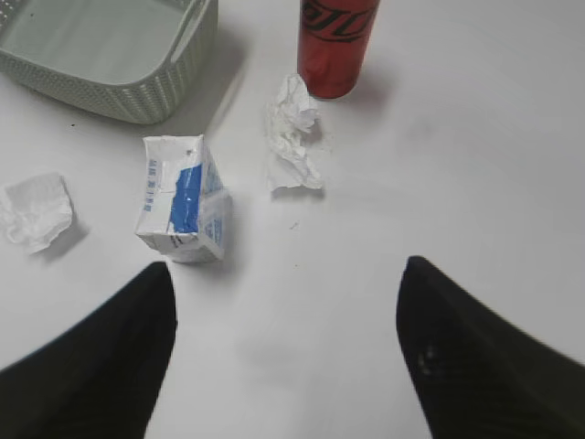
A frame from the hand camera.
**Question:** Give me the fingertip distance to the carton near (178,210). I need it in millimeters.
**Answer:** Approximately 161 mm.

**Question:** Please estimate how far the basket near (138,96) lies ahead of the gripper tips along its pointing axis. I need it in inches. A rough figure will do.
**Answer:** The basket near (138,96) is 9 in ahead.

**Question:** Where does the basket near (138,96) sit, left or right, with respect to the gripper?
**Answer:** Going by the photo, left.

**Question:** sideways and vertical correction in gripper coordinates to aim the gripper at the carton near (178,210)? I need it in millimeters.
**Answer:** Go 63 mm to the left and 41 mm down.

